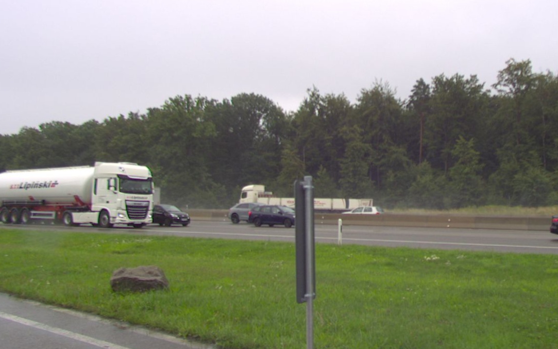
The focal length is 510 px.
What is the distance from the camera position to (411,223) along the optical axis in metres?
36.4

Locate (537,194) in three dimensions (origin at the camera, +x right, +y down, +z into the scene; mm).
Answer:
(37792, 2718, 70844)

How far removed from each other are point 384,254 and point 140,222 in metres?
22.1

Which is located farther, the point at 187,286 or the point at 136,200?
the point at 136,200

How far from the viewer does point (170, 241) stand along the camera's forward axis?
73.4 ft

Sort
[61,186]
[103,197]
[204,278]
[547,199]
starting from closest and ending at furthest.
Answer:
[204,278] < [103,197] < [61,186] < [547,199]

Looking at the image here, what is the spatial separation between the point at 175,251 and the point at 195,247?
30.0 inches

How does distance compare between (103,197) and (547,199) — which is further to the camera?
(547,199)

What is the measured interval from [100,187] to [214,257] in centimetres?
1688

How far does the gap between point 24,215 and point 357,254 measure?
2962 cm

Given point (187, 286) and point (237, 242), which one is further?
point (237, 242)

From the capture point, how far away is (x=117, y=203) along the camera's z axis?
32.9 metres

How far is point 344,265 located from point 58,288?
7.38m

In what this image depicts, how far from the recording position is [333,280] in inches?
401

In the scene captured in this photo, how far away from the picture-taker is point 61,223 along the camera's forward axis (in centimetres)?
3507

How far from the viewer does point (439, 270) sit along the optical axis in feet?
41.9

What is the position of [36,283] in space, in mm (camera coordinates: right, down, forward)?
(-4762, 2143, 10938)

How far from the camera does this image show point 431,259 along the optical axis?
14.3m

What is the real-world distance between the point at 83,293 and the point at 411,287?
5721mm

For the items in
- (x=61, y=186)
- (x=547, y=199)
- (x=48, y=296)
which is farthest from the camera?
(x=547, y=199)

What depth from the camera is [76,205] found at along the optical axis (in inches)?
1378

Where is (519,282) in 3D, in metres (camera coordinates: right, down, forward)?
(5.39, 2.34, 10.79)

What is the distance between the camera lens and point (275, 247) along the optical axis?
18.6 m
